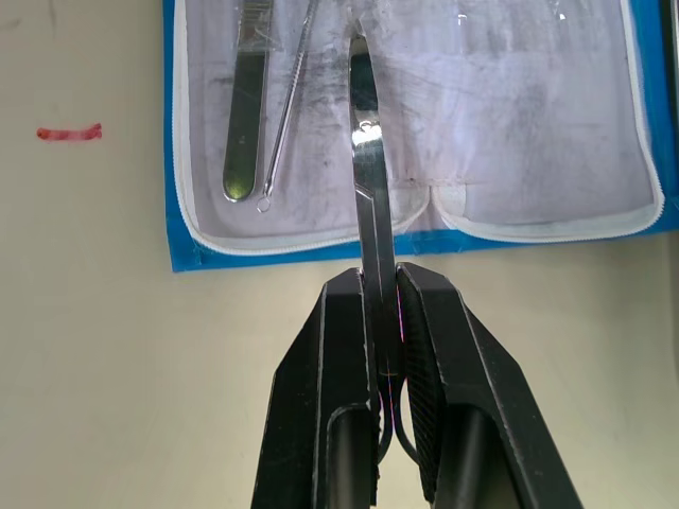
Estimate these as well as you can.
Input: does the camera sit more than 4.9 cm from the slim flat-bladed instrument seen at (369, 179)
True or false?
Output: true
Input: From where this photo was taken, how far away is pixel (669, 81) in cm? Roughly is fine.
Output: approximately 16 cm
Input: How far into the scene is pixel (655, 18), counting from the camera in cm? Roughly is fine.
Output: approximately 16 cm
